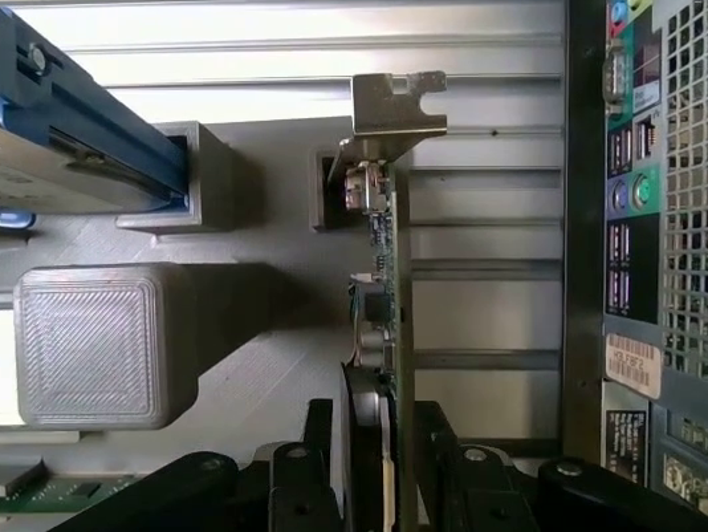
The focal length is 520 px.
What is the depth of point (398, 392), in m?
0.146
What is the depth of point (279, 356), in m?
0.227
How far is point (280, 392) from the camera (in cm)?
22.7
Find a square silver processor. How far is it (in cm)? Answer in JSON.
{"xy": [108, 358], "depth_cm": 8.6}
